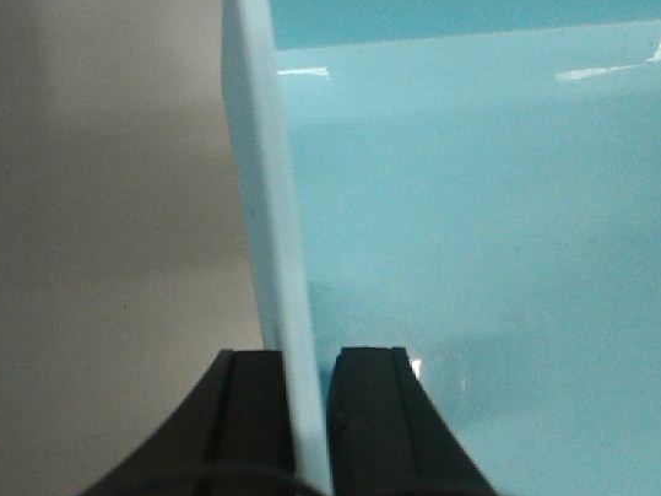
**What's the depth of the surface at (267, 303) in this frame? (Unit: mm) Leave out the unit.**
124

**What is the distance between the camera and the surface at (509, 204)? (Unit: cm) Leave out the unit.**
19.4

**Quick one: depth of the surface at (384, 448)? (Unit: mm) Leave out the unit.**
78

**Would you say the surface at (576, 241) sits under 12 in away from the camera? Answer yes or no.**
Yes

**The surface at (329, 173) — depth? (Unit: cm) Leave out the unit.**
18.9

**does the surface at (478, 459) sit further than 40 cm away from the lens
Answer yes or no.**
No

